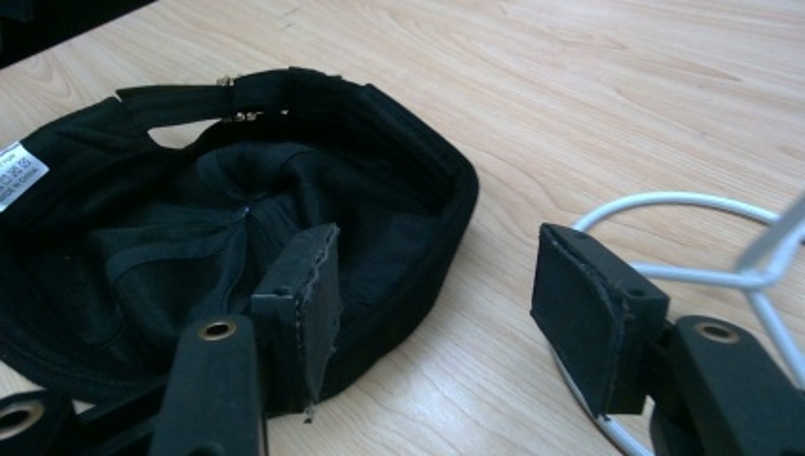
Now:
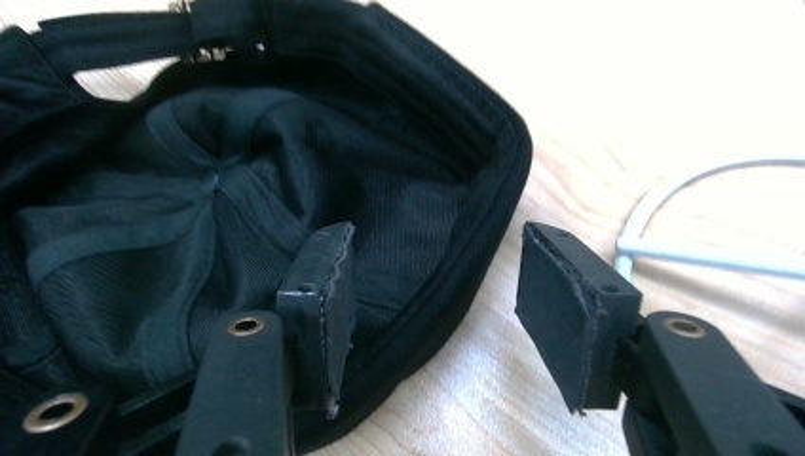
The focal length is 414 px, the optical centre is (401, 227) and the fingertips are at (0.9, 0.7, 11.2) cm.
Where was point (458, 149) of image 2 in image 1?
[429, 188]
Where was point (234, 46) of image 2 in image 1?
[264, 111]
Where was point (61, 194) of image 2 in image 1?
[126, 220]
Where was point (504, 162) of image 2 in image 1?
[459, 197]
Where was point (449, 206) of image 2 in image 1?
[423, 231]
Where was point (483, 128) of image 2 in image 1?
[446, 173]
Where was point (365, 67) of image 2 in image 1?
[362, 129]
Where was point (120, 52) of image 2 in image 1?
[182, 114]
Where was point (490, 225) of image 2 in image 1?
[445, 239]
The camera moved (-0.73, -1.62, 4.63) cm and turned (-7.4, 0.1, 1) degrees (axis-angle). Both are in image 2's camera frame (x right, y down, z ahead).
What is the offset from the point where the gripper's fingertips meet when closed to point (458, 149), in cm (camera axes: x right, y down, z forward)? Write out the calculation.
In image 1: (429, 188)
Lens distortion: small
Corrected for the turn = (429, 188) rotated by (7.4, -0.1, -1) degrees = (428, 133)
Parallax in x = 428 - 458 = -30 px
Pixels from centre = 428 - 401 = 27 px
Depth = (focal length * move right - pixels from centre * move ahead) / parallax = (414 * (-0.73) - 27 * 4.63) / (-30) = (-302.22 - 125.01) / (-30) = -427.23 / (-30) = 14.2 cm
Right of the camera = (x - centre x) * depth / focal length = (458 - 401) * 14.2 / 414 = 2.0 cm
Down from the camera = (y - centre y) * depth / focal length = (149 - 227) * 14.2 / 414 = -2.7 cm
From the fingertips = (right, down, depth) - fingertips = (2.0, -2.7, 14.2) - (0.9, 0.7, 11.2) = (1.1, -3.4, 3.0) cm
Between the fingers? no
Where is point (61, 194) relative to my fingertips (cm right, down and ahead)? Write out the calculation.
In image 1: (126, 220)
Lens distortion: small
Corrected for the turn = (126, 220) rotated by (7.4, -0.1, -1) degrees = (122, 171)
Parallax in x = 122 - 61 = 61 px
Pixels from centre = 122 - 401 = -279 px
Depth = (focal length * move right - pixels from centre * move ahead) / parallax = (414 * (-0.73) - (-279) * 4.63) / 61 = (-302.22 - (-1291.77)) / 61 = 989.55 / 61 = 16.2 cm
Right of the camera: about -13.5 cm
Down from the camera: about -1.3 cm
From the fingertips = (right, down, depth) - fingertips = (-13.5, -1.3, 16.2) - (0.9, 0.7, 11.2) = (-14.4, -2.0, 5.0) cm
Between the fingers? no
